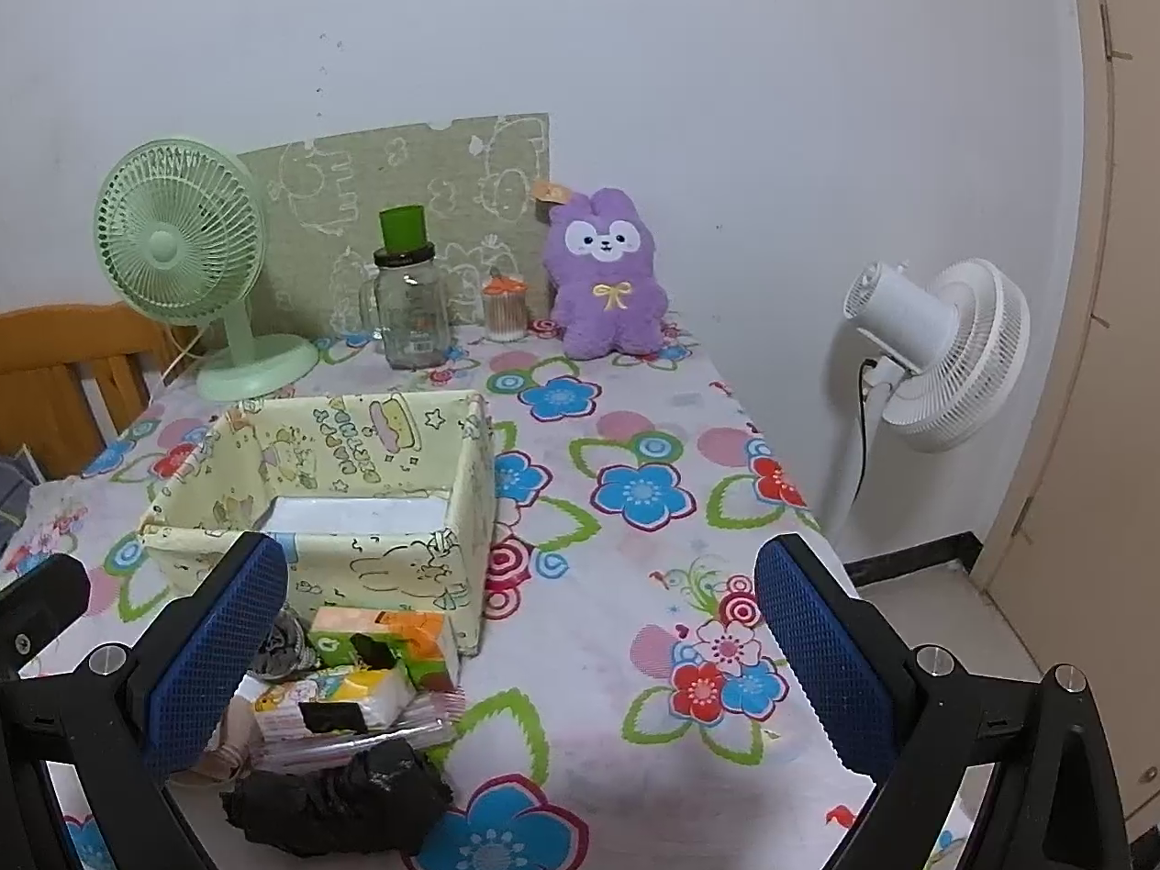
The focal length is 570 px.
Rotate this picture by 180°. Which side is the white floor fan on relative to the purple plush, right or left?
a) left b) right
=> a) left
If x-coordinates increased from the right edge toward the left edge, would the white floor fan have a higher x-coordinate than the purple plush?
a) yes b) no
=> b) no
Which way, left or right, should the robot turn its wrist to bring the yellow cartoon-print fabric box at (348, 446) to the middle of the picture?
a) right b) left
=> b) left
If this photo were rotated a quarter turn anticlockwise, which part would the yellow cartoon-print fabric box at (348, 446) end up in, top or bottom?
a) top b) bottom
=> b) bottom
